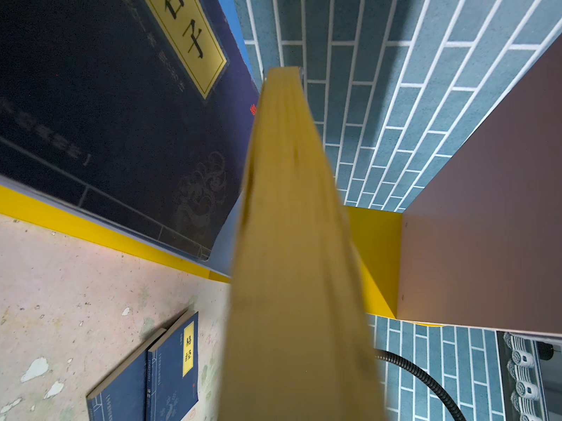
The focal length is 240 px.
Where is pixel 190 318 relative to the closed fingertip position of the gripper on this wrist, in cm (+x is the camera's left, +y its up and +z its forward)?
(17.0, -13.4, 34.7)

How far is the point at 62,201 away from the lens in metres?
0.091

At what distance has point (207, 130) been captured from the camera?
0.529 ft

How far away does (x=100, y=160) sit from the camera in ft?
0.334

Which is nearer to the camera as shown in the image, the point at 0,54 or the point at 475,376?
the point at 0,54

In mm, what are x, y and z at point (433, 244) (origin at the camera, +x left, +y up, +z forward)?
(-213, -45, 327)

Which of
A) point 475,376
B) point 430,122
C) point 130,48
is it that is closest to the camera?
point 130,48

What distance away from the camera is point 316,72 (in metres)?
0.439

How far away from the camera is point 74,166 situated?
0.306 feet

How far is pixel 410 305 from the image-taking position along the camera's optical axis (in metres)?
0.368

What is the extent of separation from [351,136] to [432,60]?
191mm

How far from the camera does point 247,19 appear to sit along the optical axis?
393 mm

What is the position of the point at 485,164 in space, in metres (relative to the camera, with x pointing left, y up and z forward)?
(-0.210, 0.043, 0.248)

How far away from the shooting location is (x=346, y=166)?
25.15 inches

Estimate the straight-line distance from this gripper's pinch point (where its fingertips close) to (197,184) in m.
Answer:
0.120

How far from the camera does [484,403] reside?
25.90 inches

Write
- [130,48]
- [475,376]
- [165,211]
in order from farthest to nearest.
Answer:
1. [475,376]
2. [165,211]
3. [130,48]

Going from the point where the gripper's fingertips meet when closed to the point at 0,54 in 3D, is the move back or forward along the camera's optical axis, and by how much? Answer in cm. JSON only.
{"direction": "back", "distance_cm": 1.7}

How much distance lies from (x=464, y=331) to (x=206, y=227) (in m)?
0.930

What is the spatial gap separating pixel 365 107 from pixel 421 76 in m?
0.098

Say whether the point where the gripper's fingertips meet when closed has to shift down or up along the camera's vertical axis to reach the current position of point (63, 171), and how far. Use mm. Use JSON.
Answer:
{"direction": "up", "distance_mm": 72}

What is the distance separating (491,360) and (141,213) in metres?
1.025

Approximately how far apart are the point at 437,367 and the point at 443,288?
63.9 centimetres

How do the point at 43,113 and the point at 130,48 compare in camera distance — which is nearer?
the point at 43,113

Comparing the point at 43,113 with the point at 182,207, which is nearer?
the point at 43,113

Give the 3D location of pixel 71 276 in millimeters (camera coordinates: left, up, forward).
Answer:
(215, -63, 237)

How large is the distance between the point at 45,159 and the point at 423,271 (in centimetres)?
40.7
